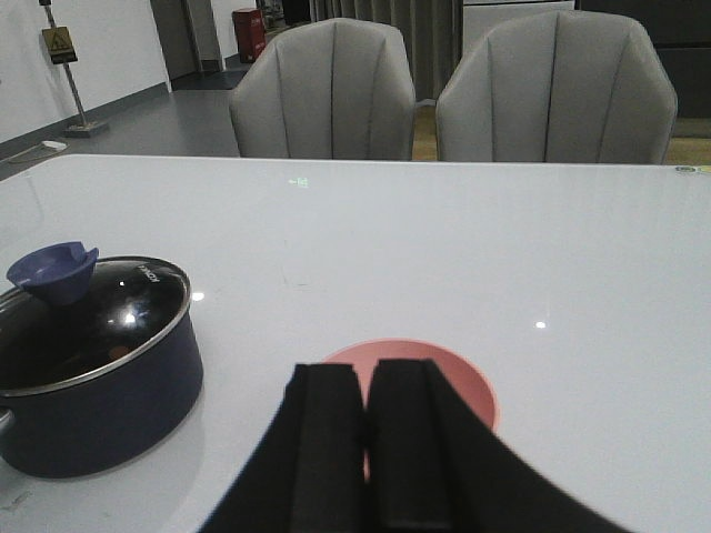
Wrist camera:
Prompt: What depth would a depth sensor at the camera report for the surface at (269, 137)?
Response: In camera coordinates, the surface at (269, 137) has a depth of 140.8 centimetres.

Prompt: Figure out whether the surface at (339, 238) or the surface at (524, 129) is nearer the camera.
Response: In the depth comparison of the surface at (524, 129) and the surface at (339, 238), the closer one is the surface at (339, 238).

Prompt: ok so the surface at (667, 267) and the surface at (589, 154), which one is further away from the camera in this shot
Response: Between the surface at (667, 267) and the surface at (589, 154), the more distant from the lens is the surface at (589, 154).

Prompt: Check whether the distance from the camera to the surface at (450, 118) is below 95 centimetres.
Response: No

Prompt: How far do you reckon the surface at (524, 129) is from the surface at (667, 267)?
Response: The distance from the surface at (524, 129) to the surface at (667, 267) is 73.0 centimetres.

Prompt: What distance is there between the surface at (589, 154) and the surface at (610, 79)?
Response: From the surface at (589, 154) to the surface at (610, 79) it is 15.6 centimetres.

Prompt: Find the depth of the surface at (610, 79).
Response: The surface at (610, 79) sits 113.4 centimetres from the camera.

